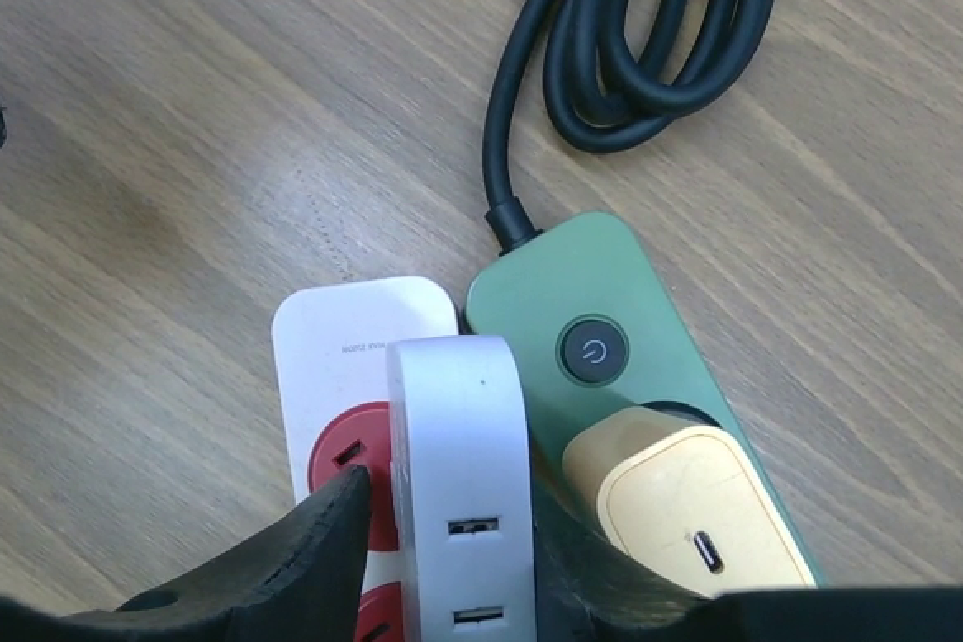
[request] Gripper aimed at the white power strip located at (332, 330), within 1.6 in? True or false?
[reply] true
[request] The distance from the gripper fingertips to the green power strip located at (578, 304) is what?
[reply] 2.1 in
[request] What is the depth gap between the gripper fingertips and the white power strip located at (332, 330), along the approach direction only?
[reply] 1.3 in
